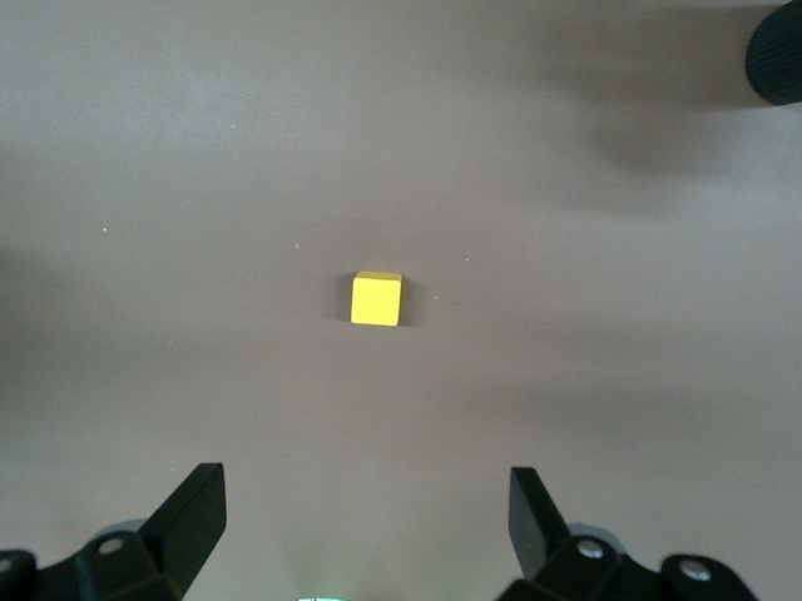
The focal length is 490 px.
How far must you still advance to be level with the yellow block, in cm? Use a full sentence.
The axial distance from the jaws to the yellow block is 35.2 centimeters.
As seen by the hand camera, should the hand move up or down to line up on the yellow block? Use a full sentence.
From the wrist cam's viewpoint, getting the tool on the yellow block means going up.
